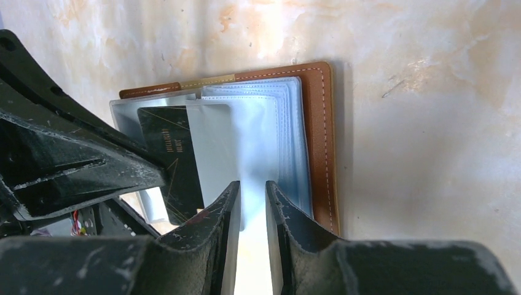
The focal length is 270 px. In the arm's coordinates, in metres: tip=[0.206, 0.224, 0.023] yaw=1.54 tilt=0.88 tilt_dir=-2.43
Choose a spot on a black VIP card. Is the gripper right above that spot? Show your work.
Black VIP card: pixel (163, 121)
Spot straight below the gripper: (259, 183)
Error right in the picture ≈ -0.051 m
Error up in the picture ≈ 0.033 m
Picture right, in the arm's axes = (cos(yaw), sin(yaw)) = (cos(1.54), sin(1.54)) = (0.031, 1.000)
Picture up, in the arm's axes = (-sin(yaw), cos(yaw)) = (-1.000, 0.031)
Move = error right · picture right + error up · picture up = -0.051 · (0.031, 1.000) + 0.033 · (-1.000, 0.031) = (-0.035, -0.050) m
New position = tip + move = (0.206, 0.224) + (-0.035, -0.050) = (0.171, 0.174) m
Distance to move = √((-0.035)² + (-0.050)²) = 0.061 m
Lined up (within 0.02 m)? 0.061 ≥ 0.02, so no
